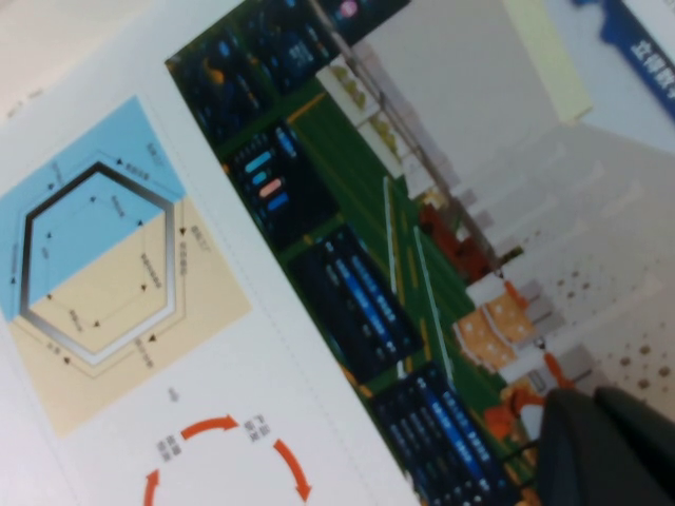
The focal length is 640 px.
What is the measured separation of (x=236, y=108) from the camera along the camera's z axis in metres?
0.162

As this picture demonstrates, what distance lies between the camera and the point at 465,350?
0.455ft

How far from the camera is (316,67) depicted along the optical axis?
0.158 metres

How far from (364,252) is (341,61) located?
4.8 cm

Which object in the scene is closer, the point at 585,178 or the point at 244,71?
the point at 585,178

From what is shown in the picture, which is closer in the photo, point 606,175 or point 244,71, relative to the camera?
point 606,175

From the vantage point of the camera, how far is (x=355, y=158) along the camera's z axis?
0.152 meters

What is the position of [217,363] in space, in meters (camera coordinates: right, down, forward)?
(-0.028, 0.023, 0.154)

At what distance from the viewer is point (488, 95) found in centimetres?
14.7

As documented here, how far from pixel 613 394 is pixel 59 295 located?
13.4 centimetres

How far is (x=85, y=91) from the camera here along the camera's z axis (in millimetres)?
176

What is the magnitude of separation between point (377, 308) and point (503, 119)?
0.051 metres

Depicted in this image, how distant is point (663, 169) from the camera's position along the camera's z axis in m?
0.136

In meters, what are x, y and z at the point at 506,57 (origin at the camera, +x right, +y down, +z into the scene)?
(0.039, -0.048, 0.148)

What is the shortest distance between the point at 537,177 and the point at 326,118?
5.1cm

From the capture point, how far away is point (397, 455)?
139 mm

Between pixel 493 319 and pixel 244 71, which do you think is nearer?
pixel 493 319

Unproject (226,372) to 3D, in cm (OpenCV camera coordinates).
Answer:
(-2.6, 2.5, 15.3)

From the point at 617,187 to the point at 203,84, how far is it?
4.05 inches

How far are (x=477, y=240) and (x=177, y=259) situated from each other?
74 mm

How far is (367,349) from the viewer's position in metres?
0.145
